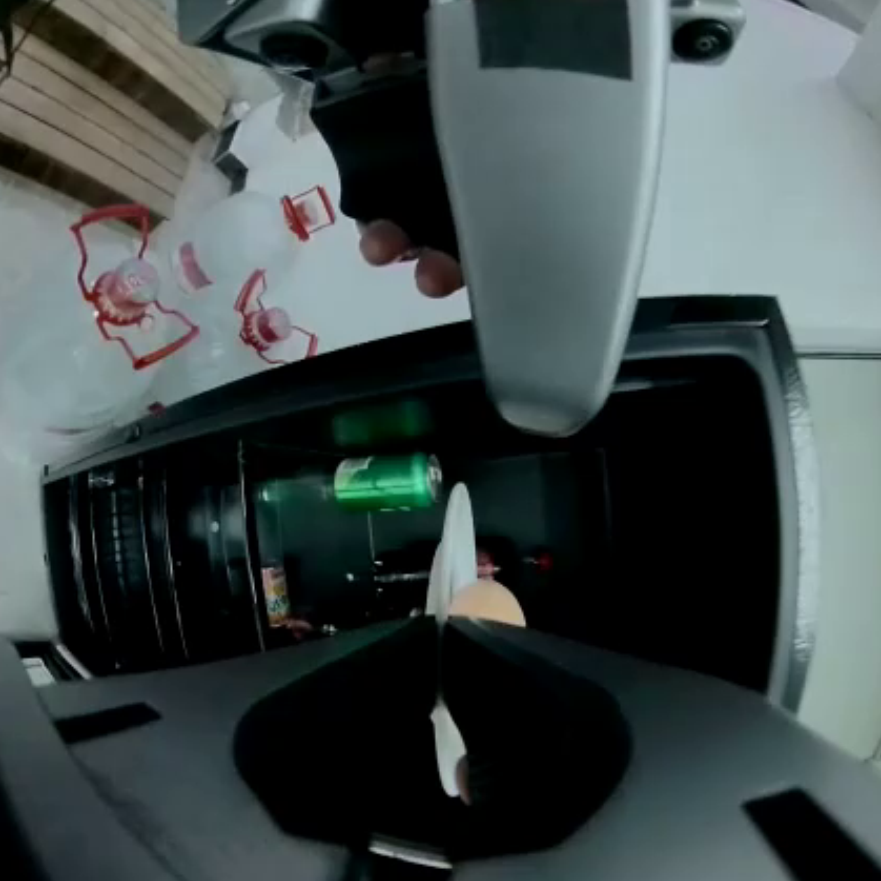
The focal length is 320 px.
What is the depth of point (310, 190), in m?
0.678
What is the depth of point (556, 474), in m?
0.447
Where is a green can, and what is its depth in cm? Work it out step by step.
Position in the image: (366, 484)
Edge pixels: (385, 457), (389, 509)
Size in pixels = sqrt((389 - 385)^2 + (509 - 457)^2) = 52 px
Actual size: about 5.7 cm
Distance = focal length * actual size / size in pixels = 320 * 5.7 / 52 = 35.1 cm
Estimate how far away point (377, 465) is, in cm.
34.5
